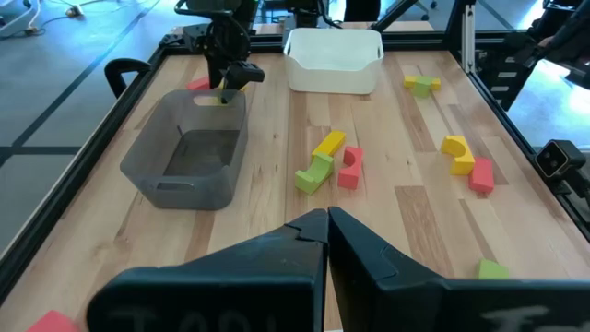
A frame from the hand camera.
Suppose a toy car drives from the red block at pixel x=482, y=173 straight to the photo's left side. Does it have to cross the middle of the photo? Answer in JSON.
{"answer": "yes"}

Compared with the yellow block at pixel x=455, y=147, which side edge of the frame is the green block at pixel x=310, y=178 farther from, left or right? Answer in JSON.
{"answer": "right"}

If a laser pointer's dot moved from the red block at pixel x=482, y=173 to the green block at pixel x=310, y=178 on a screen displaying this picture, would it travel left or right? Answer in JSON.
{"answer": "left"}

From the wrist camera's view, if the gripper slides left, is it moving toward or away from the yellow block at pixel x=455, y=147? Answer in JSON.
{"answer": "away from"}

